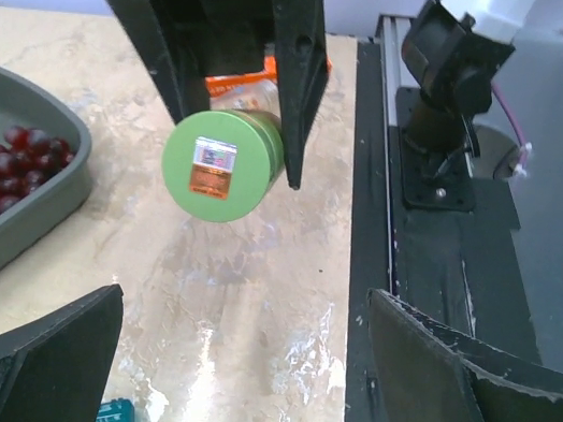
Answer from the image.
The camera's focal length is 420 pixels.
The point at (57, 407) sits 3.8in from the camera.
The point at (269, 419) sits 11.8in from the camera.
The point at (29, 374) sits 3.3in from the camera.
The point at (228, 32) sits 9.2in from the camera.
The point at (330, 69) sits 23.1in from the camera.
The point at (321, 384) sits 12.5in from the camera.
